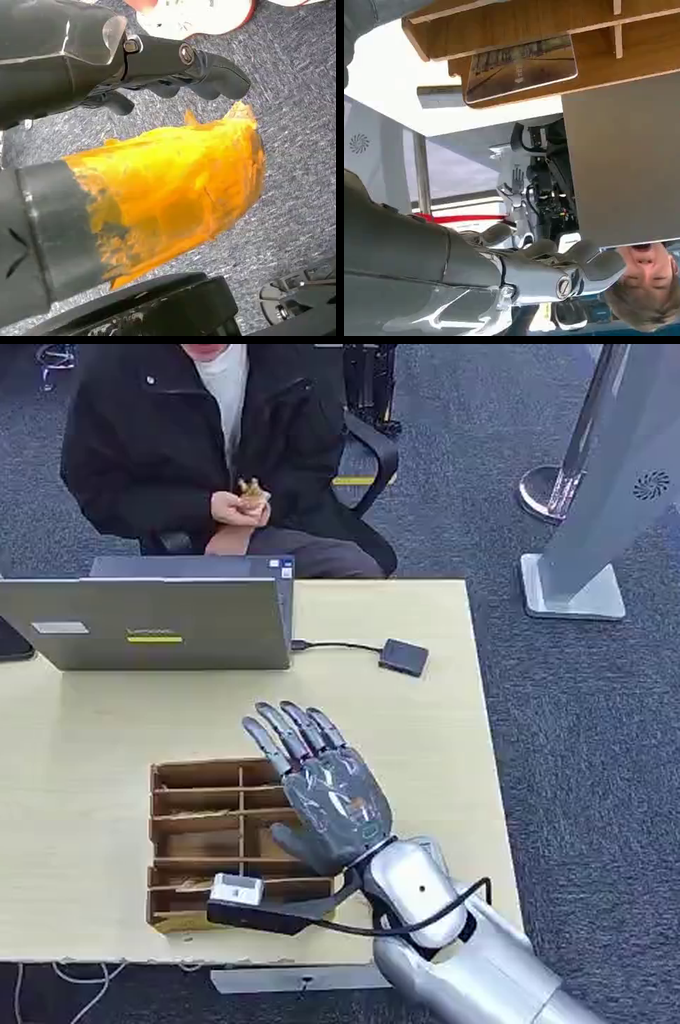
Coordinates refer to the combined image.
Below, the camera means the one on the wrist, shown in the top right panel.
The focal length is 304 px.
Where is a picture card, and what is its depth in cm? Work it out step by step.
Pixel: (522, 68)
Edges: (467, 80), (574, 55)
Size in the image = sqrt((574 - 467)^2 + (80 - 55)^2) = 110 px
Physical size ≈ 5.4 cm
Depth = focal length * physical size / size in the image = 304 * 5.4 / 110 = 14.9 cm
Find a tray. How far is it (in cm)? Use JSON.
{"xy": [669, 41], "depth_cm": 16.9}
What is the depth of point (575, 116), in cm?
38.1
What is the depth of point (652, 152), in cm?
34.8
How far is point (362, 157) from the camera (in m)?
1.306
